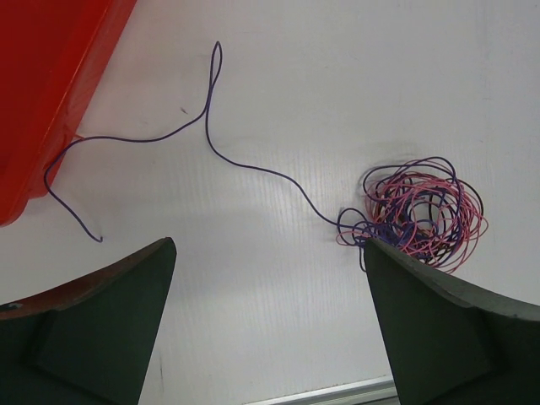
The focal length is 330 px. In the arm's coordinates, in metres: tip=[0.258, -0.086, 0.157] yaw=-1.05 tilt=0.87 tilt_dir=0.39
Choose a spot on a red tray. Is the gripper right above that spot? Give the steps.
Red tray: pixel (56, 42)
Spot straight below the gripper: (245, 222)
Gap right in the picture ≈ -0.140 m
Gap up in the picture ≈ 0.137 m
Picture right, in the arm's axes = (cos(yaw), sin(yaw)) = (cos(-1.05), sin(-1.05)) = (0.498, -0.867)
Picture up, in the arm's axes = (-sin(yaw), cos(yaw)) = (0.867, 0.498)
Move = gap right · picture right + gap up · picture up = -0.140 · (0.498, -0.867) + 0.137 · (0.867, 0.498) = (0.049, 0.190) m
New position = tip + move = (0.258, -0.086) + (0.049, 0.190) = (0.307, 0.104) m
Length of the move = √(0.049² + 0.190²) = 0.196 m
Lined up (within 0.02 m)? 0.196 ≥ 0.02, so no
